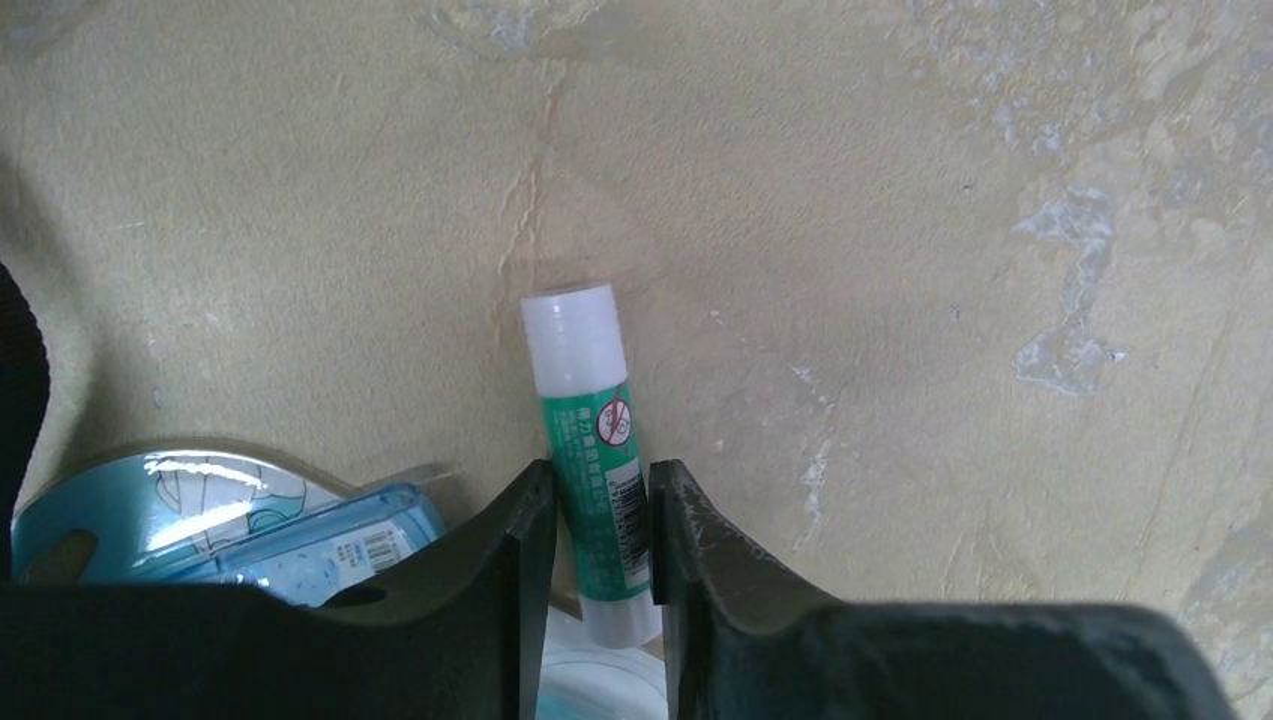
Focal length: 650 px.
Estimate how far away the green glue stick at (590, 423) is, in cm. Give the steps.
Actual span ~ 8.0 cm
Edge pixels: (565, 291), (633, 646)
Span in pixels = sqrt((633 - 565)**2 + (646 - 291)**2) = 361 px
Distance from the camera = focal length * actual span / span in pixels = 650 * 8.0 / 361 = 14.4 cm
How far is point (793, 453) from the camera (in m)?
0.167
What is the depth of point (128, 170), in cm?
12.4
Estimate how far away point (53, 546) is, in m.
0.129
